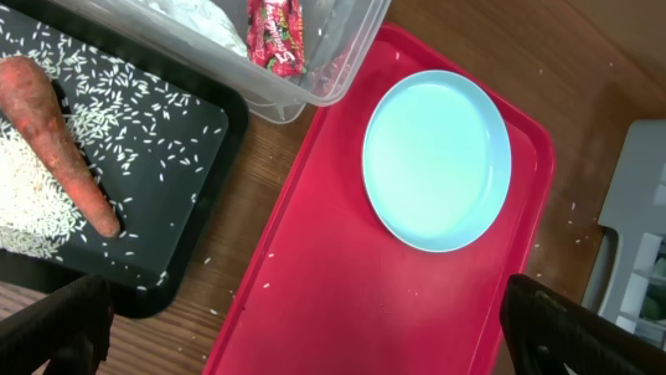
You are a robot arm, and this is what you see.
Prompt: Is the red strawberry-print wrapper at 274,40 on the gripper's line, within 0.6in? (Y/N)
Response: N

Prompt: how far forward along the tool axis is the red strawberry-print wrapper relative to the finger tips
Report lengths in inches.
Response: Around 12in forward.

Prompt: In this wrist-cam shot, is the carrot at 20,87 on the left or the right side of the fingers?
Response: My answer: left.

Prompt: how far forward must the claw go to be level with the carrot at 20,87
Report lengths in inches.
Response: It's 8in.

Prompt: Current distance from fingertips to the black tray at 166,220 in inches?
Response: The gap is 11in.

